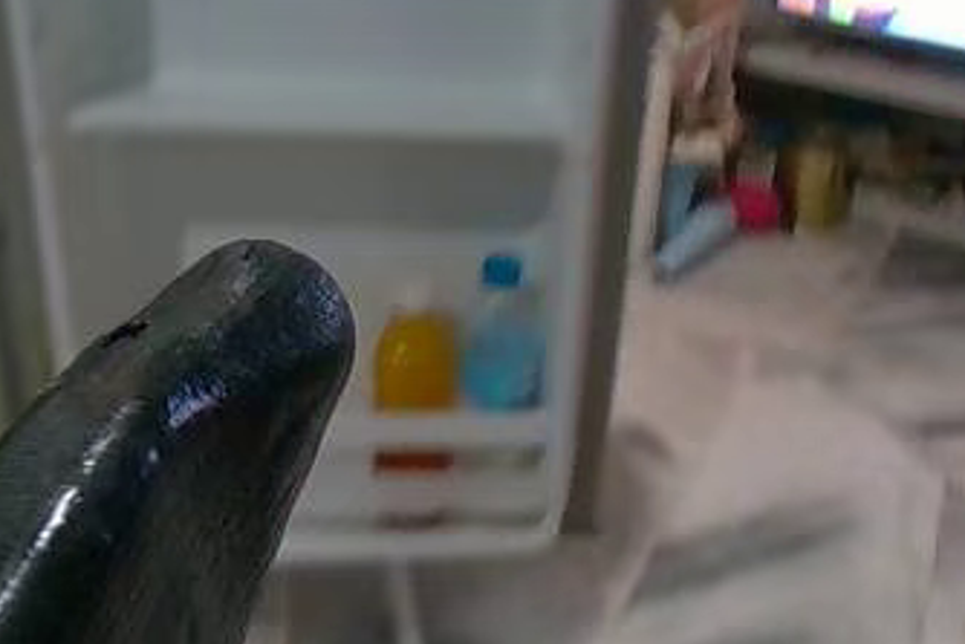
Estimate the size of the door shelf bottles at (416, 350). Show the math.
Physical span ≈ 7.4 cm
Endpoints: (416, 310), (416, 411)
Apparent span = 411 - 310 = 101 px
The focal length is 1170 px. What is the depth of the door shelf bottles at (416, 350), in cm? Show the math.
Distance = focal length * physical span / apparent span = 1170 * 7.4 / 101 = 85.7 cm
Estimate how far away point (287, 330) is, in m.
0.091
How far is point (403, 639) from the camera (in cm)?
107.3
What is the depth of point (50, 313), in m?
0.775
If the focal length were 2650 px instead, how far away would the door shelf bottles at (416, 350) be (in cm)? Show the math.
Distance = focal length * physical span / apparent span = 2650 * 7.4 / 101 = 194.2 cm
